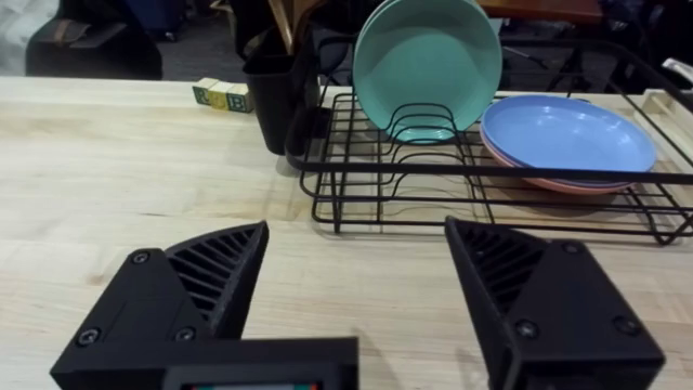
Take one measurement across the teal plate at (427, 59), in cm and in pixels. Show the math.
Real span ≈ 17.6 cm
Opposite edges: (353, 72), (500, 72)
Span in pixels = 500 - 353 = 147 px
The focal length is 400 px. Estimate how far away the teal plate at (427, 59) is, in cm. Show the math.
Distance = focal length * real span / span in pixels = 400 * 17.6 / 147 = 47.9 cm
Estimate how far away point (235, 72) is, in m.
2.75
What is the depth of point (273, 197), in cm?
43.7
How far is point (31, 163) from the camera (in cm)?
48.8
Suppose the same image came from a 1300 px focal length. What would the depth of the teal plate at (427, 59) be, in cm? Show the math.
Distance = focal length * real span / span in pixels = 1300 * 17.6 / 147 = 155.6 cm
